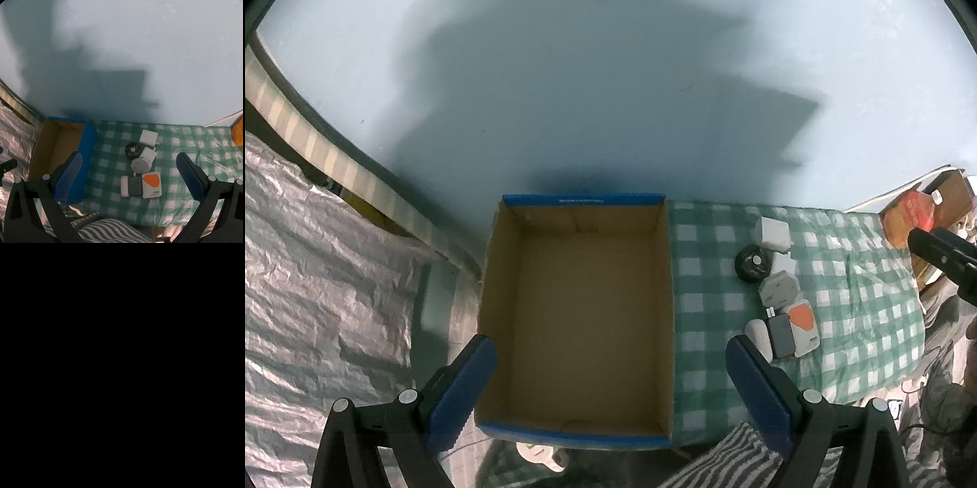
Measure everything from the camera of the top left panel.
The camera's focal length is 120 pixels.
### What's the range from the camera to the white square charger at pixel (148, 138), in centimetres?
The white square charger at pixel (148, 138) is at a depth of 40.3cm.

### I need the width of the white square charger at pixel (148, 138). Give it in centimetres.
The real width of the white square charger at pixel (148, 138) is roughly 5.7cm.

### How far does the white block at pixel (124, 186) lie from the point of view of this shot, in centimetres?
Relative to the camera, the white block at pixel (124, 186) sits at a depth of 32.5cm.

